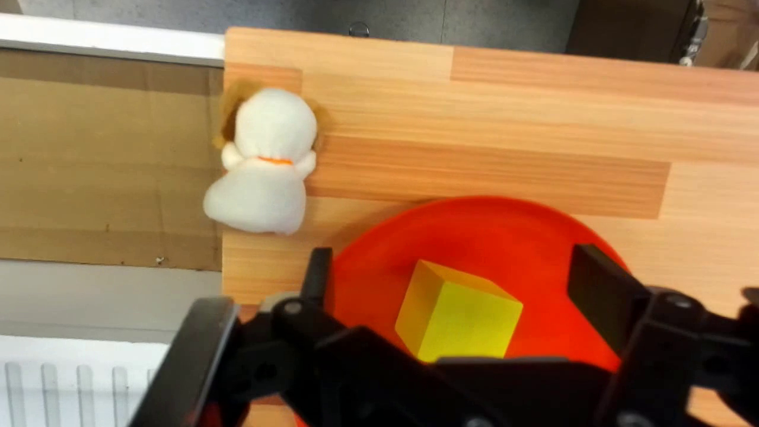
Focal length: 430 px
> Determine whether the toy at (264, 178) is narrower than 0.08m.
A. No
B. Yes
B.
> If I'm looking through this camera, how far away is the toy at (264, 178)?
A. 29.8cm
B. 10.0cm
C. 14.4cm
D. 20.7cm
D.
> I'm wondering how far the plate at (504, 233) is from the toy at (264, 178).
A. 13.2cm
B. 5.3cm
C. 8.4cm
A.
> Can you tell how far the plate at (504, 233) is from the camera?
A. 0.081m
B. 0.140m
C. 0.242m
C.
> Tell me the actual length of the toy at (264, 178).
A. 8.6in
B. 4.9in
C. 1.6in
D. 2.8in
D.
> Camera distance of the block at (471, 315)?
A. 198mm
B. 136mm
A.
